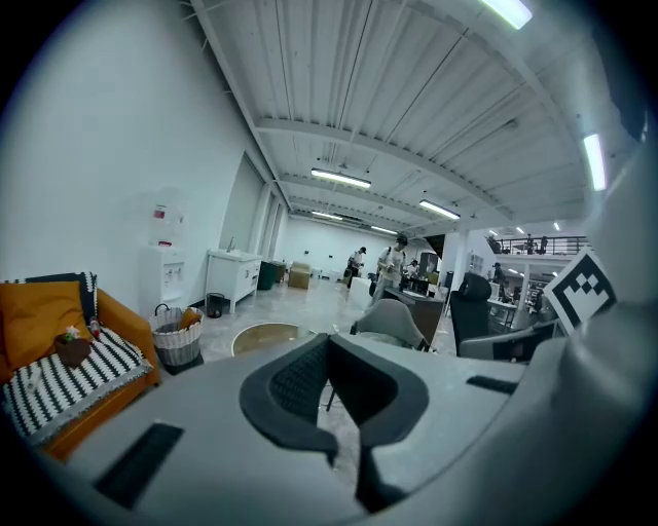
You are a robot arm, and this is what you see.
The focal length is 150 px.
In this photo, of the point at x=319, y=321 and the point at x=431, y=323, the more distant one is the point at x=319, y=321.
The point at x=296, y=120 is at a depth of 1.8 m.
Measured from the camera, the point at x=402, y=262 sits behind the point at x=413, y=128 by 0.9 m.
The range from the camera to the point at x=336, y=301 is 3.7 m.
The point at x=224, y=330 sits 1.5 m from the camera.
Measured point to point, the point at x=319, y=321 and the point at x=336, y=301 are 1.4 m apart.
